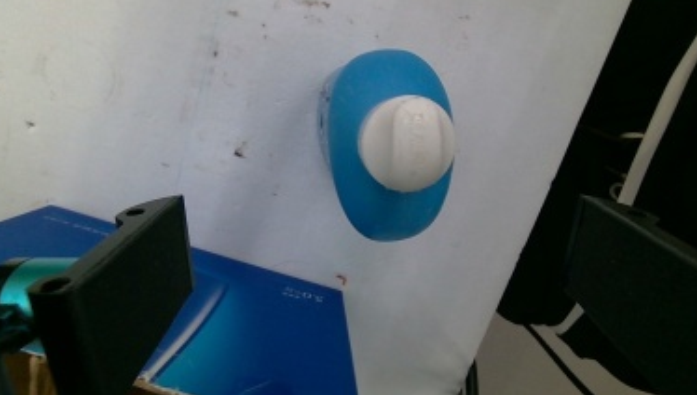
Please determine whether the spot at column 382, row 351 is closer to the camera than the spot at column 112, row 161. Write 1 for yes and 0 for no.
0
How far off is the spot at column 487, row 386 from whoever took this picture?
119.8 cm
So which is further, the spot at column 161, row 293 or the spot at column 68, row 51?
the spot at column 68, row 51
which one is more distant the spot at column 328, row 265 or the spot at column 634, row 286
the spot at column 328, row 265
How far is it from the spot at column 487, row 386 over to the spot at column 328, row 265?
108.1 cm
